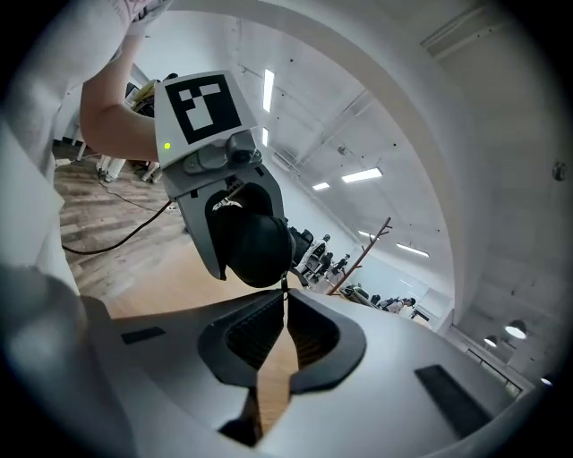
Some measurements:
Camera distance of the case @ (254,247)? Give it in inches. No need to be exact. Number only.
4
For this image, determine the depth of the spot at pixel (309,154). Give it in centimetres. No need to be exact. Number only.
459
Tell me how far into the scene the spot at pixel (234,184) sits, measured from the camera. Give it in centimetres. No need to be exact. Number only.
14
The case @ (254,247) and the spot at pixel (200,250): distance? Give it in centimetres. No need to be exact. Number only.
6
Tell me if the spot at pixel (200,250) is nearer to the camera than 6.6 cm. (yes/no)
No
